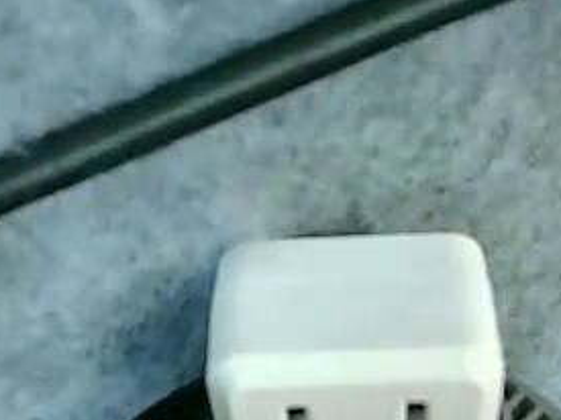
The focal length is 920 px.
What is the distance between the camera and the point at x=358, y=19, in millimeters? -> 100 millimeters
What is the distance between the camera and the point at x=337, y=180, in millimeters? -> 116 millimeters
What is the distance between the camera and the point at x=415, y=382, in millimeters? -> 99 millimeters
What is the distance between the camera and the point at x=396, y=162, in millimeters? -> 117 millimeters
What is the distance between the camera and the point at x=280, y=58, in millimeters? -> 100 millimeters
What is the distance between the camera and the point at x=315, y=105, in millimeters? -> 108 millimeters
